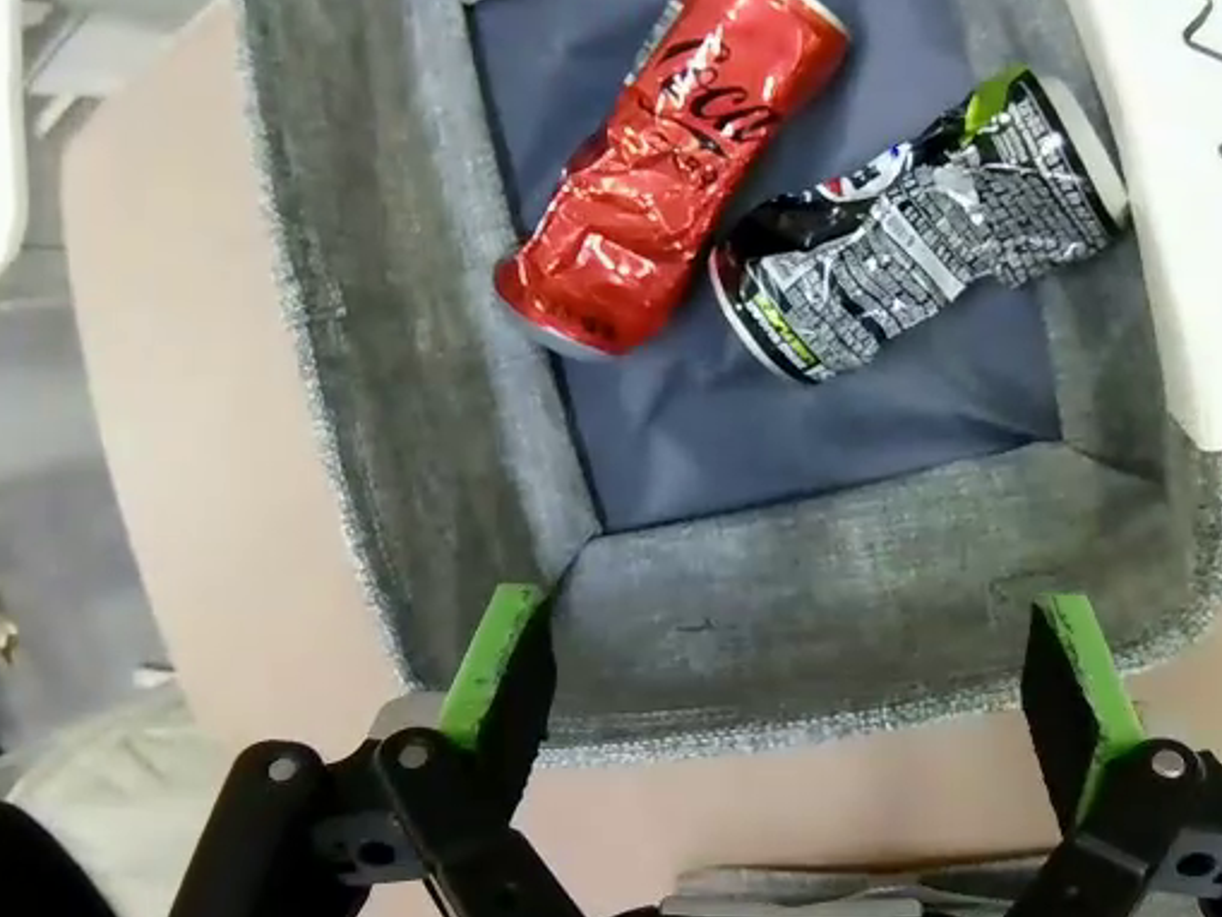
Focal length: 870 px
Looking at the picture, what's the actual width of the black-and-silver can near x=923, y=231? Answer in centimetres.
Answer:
Maybe 4.4 cm.
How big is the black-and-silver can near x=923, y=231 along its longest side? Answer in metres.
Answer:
Estimated 0.108 m.
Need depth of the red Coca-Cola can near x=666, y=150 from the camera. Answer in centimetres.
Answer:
23.7 cm.
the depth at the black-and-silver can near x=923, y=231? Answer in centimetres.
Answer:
It's about 22.3 cm away.
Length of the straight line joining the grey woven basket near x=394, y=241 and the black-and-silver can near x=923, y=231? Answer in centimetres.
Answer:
~16.8 cm
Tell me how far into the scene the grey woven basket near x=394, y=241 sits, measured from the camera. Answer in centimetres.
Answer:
Somewhere near 26.9 cm.
